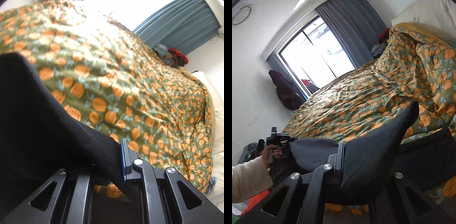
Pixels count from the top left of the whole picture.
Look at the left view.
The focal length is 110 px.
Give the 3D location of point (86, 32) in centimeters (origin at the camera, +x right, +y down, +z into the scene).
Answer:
(-14.5, -43.4, 44.9)

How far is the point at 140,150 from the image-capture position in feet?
1.075

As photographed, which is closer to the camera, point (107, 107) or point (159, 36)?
point (107, 107)

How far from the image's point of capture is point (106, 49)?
0.482 m

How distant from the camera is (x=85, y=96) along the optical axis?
0.280 meters

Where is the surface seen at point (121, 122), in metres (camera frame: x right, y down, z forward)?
(0.027, 0.032, 0.327)

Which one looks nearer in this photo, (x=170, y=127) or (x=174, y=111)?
(x=170, y=127)

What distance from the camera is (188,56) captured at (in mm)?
1717

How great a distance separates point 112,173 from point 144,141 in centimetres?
31.1

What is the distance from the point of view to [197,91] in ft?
2.700

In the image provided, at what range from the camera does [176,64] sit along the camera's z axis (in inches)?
69.15

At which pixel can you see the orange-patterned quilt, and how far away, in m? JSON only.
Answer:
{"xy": [116, 86], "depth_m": 0.365}

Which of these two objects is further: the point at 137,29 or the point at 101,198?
the point at 137,29

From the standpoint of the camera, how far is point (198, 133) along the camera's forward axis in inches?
25.88

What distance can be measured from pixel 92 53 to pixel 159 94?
509 mm

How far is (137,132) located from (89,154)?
0.954 feet

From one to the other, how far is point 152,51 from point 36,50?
4.685 ft

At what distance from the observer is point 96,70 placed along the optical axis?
341 millimetres

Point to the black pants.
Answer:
[22,121]
